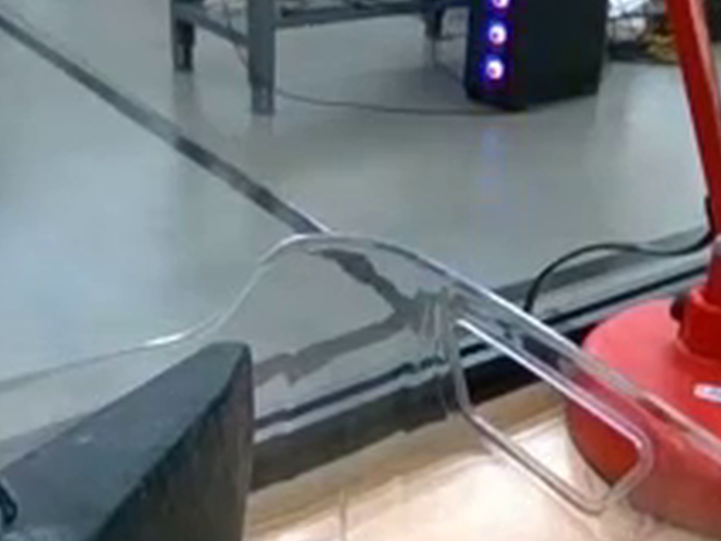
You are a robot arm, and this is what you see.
Question: Tell me the distance from the camera to point (49, 375). In metres, please.
Answer: I'd estimate 2.13 meters.

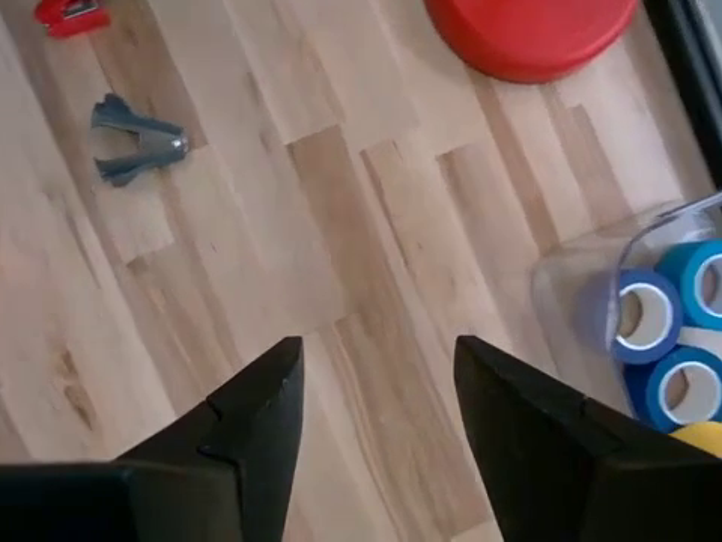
Question: Tell me the distance from the camera to point (563, 176). In metres, please.
Answer: I'd estimate 0.34 meters.

